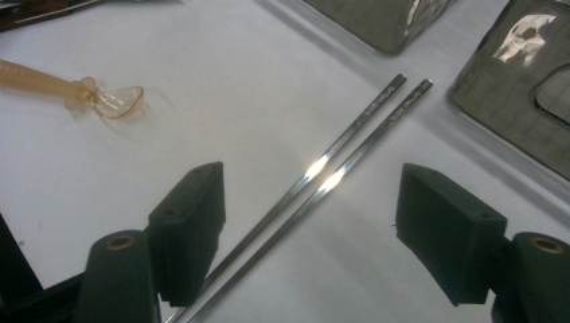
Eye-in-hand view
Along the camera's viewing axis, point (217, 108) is 193 mm out.
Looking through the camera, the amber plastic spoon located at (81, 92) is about 196 mm away.
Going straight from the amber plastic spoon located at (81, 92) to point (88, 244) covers 103 mm.
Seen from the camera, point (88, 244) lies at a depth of 163 mm.
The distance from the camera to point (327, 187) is 167 mm.
